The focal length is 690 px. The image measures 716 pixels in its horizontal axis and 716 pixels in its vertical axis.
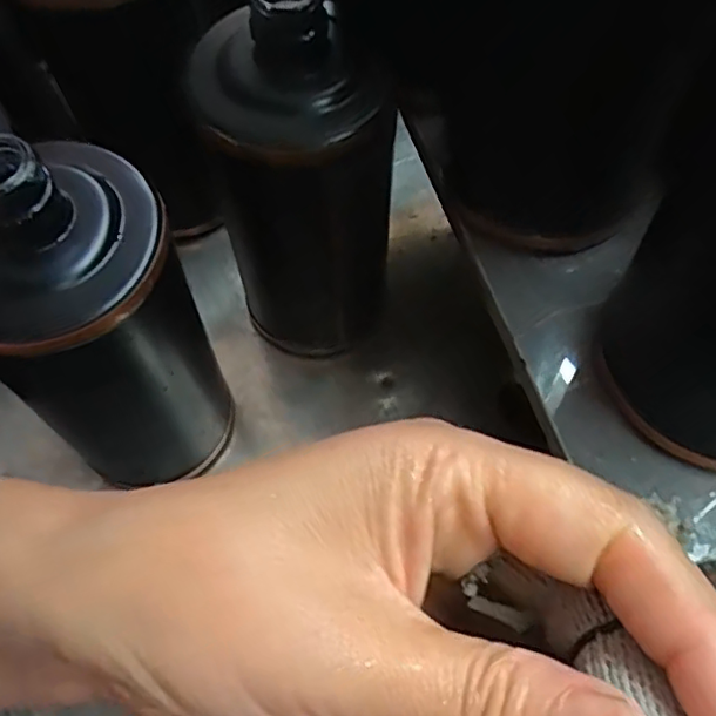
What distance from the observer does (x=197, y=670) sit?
0.122 metres

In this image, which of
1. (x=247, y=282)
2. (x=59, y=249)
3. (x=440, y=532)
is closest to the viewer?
(x=440, y=532)

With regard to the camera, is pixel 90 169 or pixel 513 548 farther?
pixel 90 169

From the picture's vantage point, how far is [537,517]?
0.130 m

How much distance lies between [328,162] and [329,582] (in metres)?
0.175

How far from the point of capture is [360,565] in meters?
0.132

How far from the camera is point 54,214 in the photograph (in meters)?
0.216

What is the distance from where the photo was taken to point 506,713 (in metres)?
0.118

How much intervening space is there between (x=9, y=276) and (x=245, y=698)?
15.9 centimetres

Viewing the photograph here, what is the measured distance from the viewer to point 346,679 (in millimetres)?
118

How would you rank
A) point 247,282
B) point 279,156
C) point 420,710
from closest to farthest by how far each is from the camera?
point 420,710, point 279,156, point 247,282

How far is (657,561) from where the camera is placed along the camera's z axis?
4.66 inches

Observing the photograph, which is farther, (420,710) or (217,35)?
(217,35)

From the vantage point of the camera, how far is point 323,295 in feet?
1.234

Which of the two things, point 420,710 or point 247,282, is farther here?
point 247,282

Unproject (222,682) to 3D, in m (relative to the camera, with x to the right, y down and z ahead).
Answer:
(-0.024, 0.057, 0.121)

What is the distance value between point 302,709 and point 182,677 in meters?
0.022

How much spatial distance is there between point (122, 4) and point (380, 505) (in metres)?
0.264

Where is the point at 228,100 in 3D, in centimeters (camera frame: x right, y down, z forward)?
(-4.7, -9.3, 24.5)

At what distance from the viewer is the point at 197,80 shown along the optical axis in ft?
0.846

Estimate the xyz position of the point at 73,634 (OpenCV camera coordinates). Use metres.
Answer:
(-0.054, 0.053, 0.132)

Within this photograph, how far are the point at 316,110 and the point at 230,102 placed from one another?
3.1 centimetres
